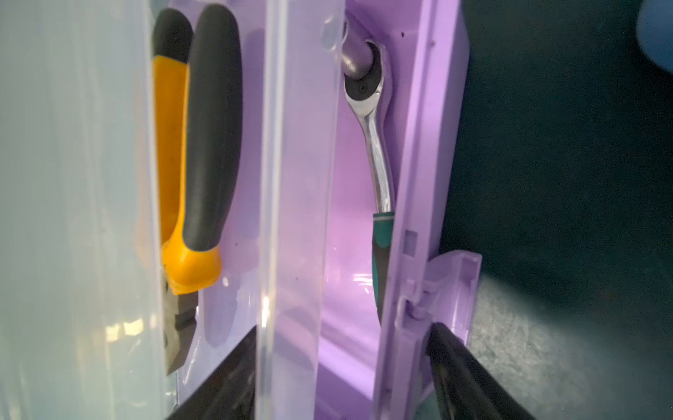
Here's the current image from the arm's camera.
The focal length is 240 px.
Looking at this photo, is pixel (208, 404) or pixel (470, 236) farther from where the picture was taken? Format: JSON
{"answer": "pixel (470, 236)"}

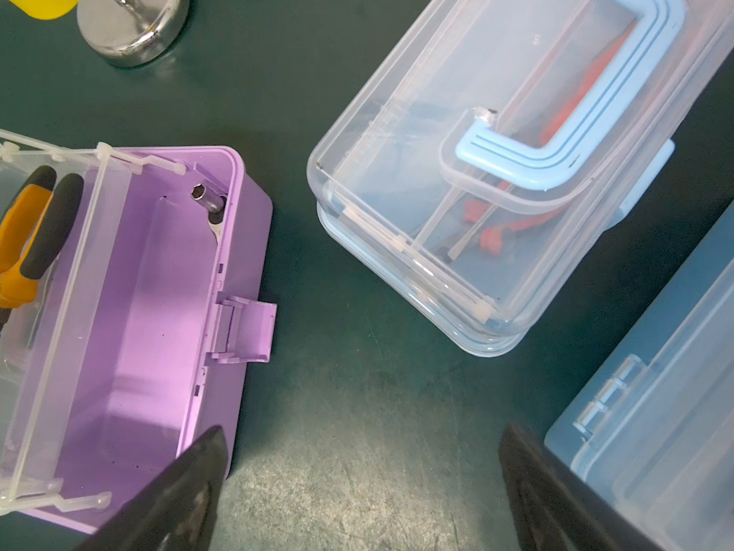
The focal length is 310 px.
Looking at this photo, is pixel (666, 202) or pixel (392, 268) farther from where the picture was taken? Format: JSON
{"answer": "pixel (666, 202)"}

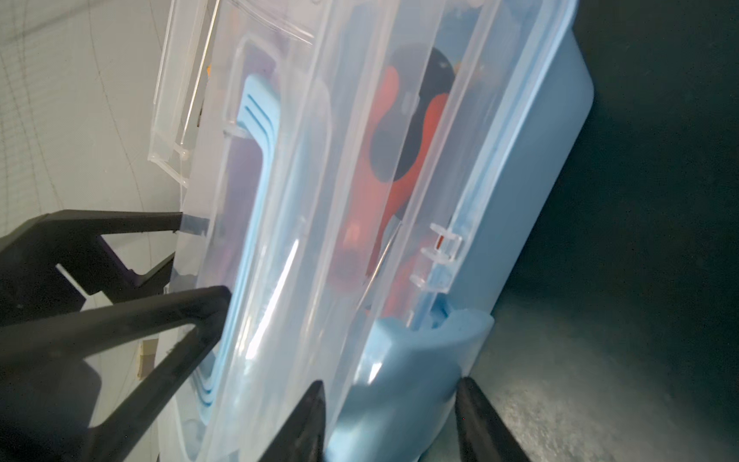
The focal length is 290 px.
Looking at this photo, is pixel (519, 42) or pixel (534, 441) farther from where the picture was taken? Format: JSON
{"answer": "pixel (534, 441)"}

